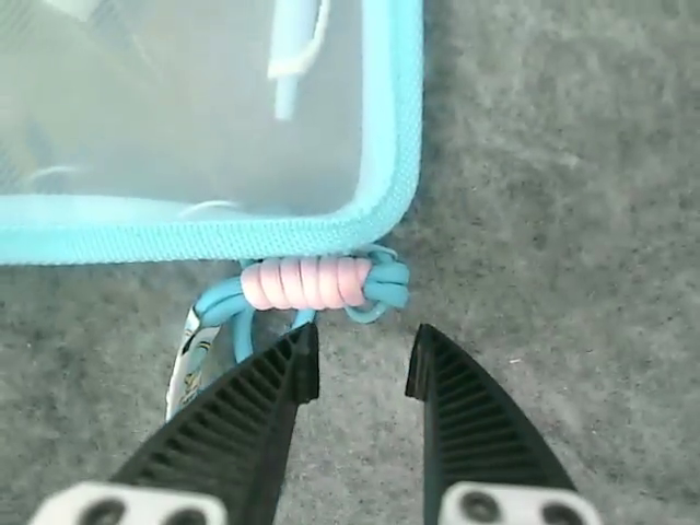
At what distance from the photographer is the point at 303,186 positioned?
5.98 inches

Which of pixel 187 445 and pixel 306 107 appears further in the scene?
pixel 306 107

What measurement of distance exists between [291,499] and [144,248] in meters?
0.100

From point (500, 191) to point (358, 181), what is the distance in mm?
43

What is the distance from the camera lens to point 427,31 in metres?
0.142

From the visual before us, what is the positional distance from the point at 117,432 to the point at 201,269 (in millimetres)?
66

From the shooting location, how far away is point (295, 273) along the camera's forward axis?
142mm

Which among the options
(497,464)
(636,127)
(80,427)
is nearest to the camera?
(497,464)

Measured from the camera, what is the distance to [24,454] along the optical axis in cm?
17.5

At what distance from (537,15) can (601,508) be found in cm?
15.8

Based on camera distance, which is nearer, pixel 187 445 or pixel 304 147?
pixel 187 445

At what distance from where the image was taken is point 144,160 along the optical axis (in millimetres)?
153

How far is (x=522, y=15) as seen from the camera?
0.460 feet

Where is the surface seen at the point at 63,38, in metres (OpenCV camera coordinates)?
(-0.089, -0.067, 0.147)

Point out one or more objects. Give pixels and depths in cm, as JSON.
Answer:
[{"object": "pink wrapped bead", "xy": [311, 281], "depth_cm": 14.1}]

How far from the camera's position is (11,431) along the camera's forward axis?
0.173m

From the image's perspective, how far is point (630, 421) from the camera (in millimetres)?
161

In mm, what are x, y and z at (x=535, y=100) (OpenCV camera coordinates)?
(51, -47, 144)
